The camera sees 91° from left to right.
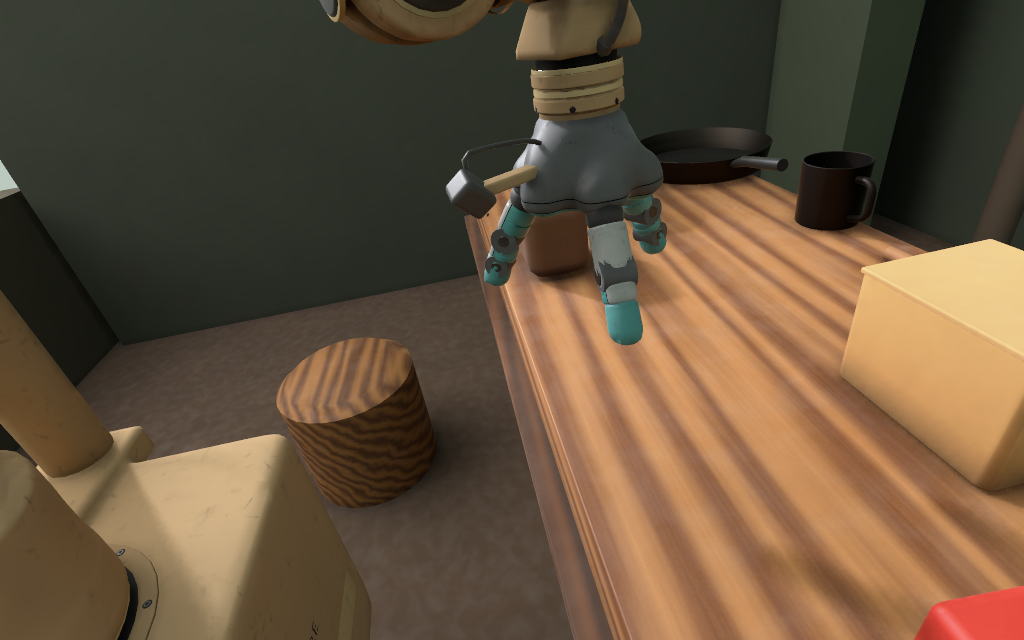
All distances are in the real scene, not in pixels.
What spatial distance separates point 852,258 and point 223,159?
270.2 centimetres

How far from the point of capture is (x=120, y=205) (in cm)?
251.4

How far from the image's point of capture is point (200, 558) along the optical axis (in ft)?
1.158

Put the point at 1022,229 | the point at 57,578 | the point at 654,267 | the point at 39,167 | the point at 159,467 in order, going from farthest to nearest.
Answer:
the point at 39,167 → the point at 1022,229 → the point at 654,267 → the point at 159,467 → the point at 57,578

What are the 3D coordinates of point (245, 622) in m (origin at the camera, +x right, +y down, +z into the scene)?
(-0.173, 0.197, 0.327)

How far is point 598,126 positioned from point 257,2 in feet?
8.380

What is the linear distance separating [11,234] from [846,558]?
3.351 meters

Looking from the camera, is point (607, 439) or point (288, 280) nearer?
point (607, 439)

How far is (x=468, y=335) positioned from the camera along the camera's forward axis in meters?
2.463

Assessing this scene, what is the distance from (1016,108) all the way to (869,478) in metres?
2.754

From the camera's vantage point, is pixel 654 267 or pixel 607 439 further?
pixel 654 267

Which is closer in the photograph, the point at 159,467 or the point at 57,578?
the point at 57,578

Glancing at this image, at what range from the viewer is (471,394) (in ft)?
6.809

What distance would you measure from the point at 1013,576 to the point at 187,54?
2.953m

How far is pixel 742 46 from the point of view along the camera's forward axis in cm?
263.0

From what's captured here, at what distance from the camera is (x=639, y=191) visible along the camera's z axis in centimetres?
33.6

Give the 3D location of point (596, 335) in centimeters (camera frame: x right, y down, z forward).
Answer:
(10.8, 2.0, 64.1)

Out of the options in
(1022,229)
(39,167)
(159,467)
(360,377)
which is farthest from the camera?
(39,167)

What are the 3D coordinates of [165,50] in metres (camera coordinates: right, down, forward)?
(-1.538, -1.197, 2.231)

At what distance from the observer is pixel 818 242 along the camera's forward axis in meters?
0.769

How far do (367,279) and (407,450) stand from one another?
60.38 inches

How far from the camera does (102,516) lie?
0.400 metres

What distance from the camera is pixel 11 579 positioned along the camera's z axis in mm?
247
